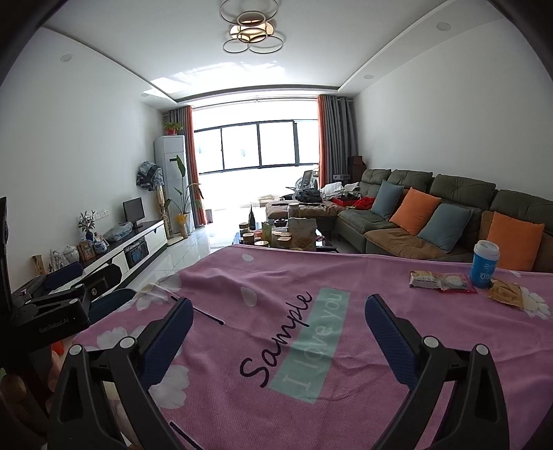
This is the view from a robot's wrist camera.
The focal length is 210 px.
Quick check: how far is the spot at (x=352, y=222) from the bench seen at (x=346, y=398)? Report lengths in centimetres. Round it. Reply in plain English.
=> The distance is about 186 cm.
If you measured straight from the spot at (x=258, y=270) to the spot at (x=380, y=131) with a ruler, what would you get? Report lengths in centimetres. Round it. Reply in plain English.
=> That's roughly 295 cm.
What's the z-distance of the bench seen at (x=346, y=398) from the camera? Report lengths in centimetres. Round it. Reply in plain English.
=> I'd estimate 14 cm.
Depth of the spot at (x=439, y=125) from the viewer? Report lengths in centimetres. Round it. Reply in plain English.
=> The spot at (x=439, y=125) sits about 132 cm away.
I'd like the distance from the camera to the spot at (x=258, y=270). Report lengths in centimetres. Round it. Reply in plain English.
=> The spot at (x=258, y=270) sits about 38 cm away.
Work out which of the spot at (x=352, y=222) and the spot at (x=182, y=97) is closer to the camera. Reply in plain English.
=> The nearer one is the spot at (x=352, y=222).
